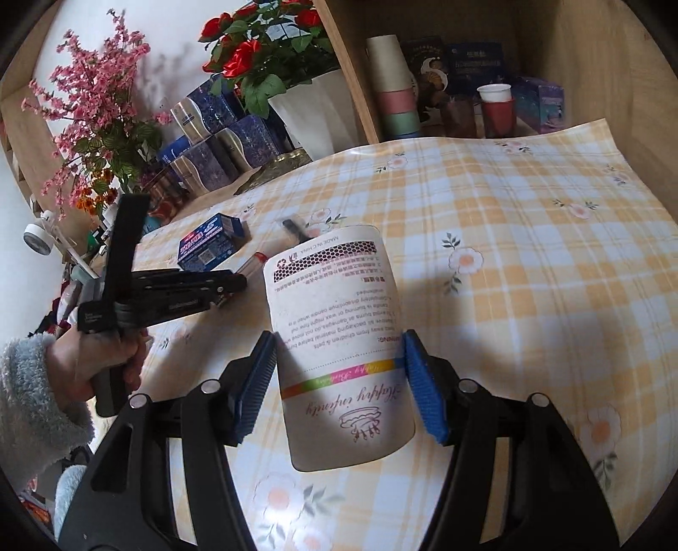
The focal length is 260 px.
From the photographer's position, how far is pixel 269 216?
0.39 m

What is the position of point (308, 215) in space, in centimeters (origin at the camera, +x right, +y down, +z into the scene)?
(-4.2, -7.6, 34.5)

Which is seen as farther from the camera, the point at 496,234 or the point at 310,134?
the point at 310,134

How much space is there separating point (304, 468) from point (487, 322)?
0.15m

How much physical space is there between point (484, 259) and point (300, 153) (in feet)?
1.99

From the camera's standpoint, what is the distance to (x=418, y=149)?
372mm

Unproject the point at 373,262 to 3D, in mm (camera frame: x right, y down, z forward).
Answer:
(17, -4, 125)

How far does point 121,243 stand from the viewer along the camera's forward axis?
144 millimetres

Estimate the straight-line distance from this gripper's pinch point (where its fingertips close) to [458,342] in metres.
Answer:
0.09

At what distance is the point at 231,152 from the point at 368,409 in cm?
81.8

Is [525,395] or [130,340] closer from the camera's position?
[525,395]

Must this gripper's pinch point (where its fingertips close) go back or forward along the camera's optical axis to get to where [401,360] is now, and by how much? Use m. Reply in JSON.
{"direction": "back", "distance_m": 0.025}

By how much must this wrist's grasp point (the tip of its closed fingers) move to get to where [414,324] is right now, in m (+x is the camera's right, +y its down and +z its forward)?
(0.054, 0.002, 0.054)

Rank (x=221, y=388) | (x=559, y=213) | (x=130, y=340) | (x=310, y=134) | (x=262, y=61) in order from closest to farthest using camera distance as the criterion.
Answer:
1. (x=221, y=388)
2. (x=130, y=340)
3. (x=559, y=213)
4. (x=262, y=61)
5. (x=310, y=134)

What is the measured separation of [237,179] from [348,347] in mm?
780

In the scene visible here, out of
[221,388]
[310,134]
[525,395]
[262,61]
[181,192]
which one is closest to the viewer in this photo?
[221,388]

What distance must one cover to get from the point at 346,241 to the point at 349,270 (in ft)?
0.06

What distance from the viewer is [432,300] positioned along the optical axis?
0.628 feet

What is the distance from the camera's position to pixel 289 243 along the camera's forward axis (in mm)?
312

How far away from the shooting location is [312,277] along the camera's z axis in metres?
0.12

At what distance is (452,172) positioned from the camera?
0.980 ft

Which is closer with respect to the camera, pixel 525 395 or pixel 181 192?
pixel 525 395

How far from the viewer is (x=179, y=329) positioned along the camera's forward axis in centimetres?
27.4

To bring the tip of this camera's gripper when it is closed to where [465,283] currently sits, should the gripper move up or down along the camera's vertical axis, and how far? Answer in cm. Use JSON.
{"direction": "up", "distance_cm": 2.7}

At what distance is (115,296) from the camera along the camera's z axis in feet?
0.47

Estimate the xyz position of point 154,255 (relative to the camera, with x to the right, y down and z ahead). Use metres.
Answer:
(-0.427, -0.037, 0.493)

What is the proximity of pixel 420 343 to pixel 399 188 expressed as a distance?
0.850ft
